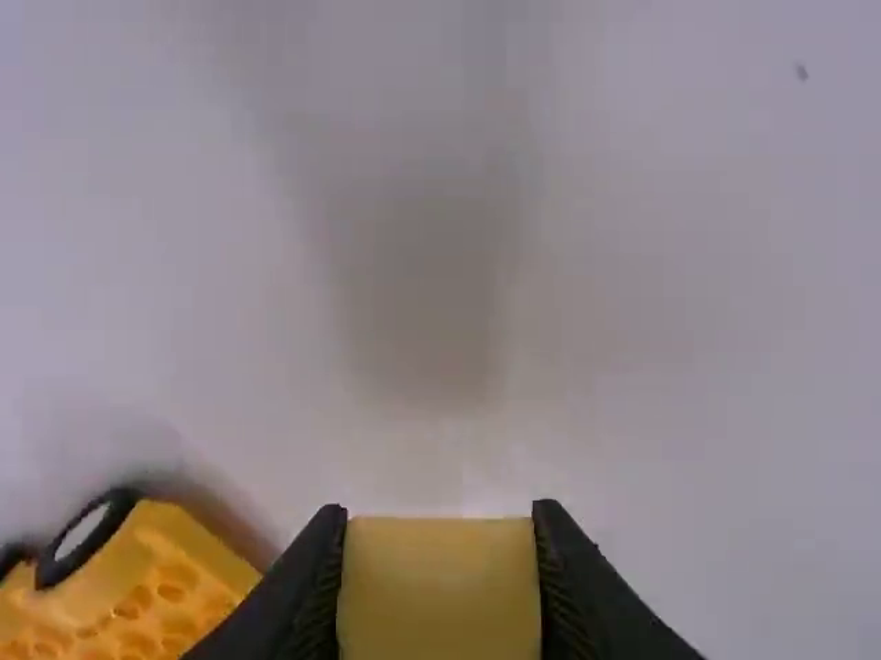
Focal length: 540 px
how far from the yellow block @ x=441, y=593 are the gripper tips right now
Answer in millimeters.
Distance is 13 mm.

